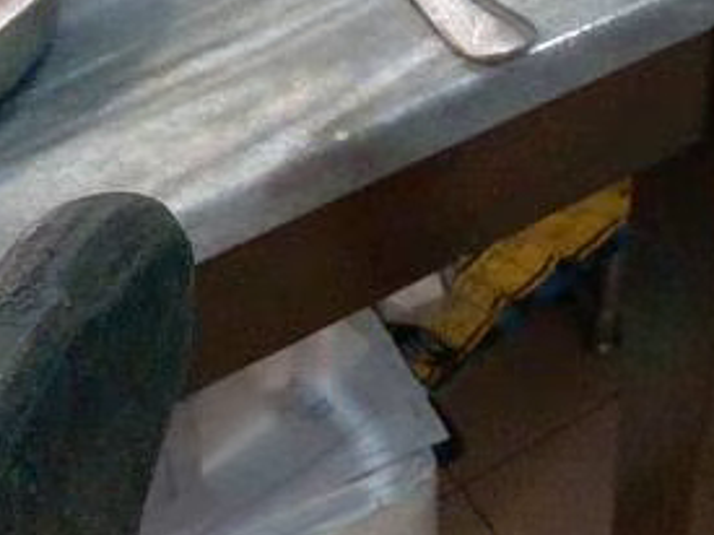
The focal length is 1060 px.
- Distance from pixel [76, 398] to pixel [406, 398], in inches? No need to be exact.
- 26in
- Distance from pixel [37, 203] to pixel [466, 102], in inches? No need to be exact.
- 4in
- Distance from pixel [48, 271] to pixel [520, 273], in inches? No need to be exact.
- 30in
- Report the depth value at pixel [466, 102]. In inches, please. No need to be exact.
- 9in
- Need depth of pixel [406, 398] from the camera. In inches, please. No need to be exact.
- 29in
